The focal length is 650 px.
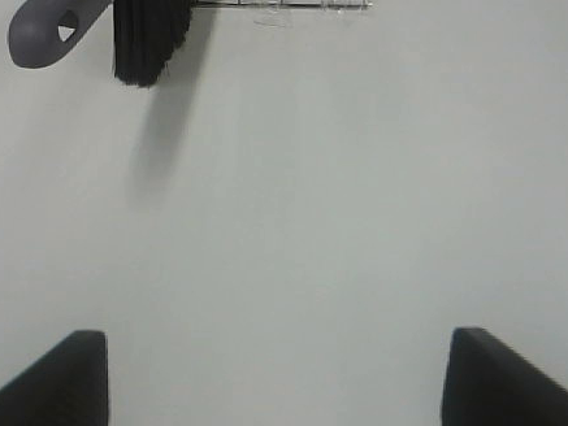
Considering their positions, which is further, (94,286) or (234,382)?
(94,286)

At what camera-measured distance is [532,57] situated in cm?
53.8

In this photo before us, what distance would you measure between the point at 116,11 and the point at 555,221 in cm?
34.6

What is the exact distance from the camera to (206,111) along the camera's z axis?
0.50 m

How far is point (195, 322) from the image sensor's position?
38.5 cm

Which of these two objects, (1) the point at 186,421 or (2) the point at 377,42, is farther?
(2) the point at 377,42

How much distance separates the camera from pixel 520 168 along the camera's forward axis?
18.25 inches

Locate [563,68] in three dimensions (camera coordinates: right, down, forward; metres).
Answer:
(0.225, -0.117, 0.530)

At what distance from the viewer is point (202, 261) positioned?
1.351 feet

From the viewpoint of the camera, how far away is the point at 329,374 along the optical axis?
36.7 centimetres

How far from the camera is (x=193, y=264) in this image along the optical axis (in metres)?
0.41

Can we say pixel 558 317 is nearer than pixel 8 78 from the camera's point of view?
Yes

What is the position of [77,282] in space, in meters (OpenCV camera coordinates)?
(-0.128, 0.043, 0.401)

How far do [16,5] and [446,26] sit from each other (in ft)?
1.23

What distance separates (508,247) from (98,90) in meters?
0.32

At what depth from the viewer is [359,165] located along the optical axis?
0.46m

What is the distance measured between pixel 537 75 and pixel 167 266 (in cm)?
33.2

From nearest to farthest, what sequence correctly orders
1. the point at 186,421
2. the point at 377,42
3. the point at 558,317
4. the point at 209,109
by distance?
1. the point at 186,421
2. the point at 558,317
3. the point at 209,109
4. the point at 377,42

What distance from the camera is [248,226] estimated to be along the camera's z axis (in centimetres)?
42.9

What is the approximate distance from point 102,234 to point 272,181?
120 millimetres

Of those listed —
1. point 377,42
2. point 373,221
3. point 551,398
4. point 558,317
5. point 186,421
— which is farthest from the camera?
point 377,42

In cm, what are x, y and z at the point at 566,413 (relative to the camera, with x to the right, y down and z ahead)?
(3.8, 2.7, 8.8)

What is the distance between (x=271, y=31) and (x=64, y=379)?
493mm
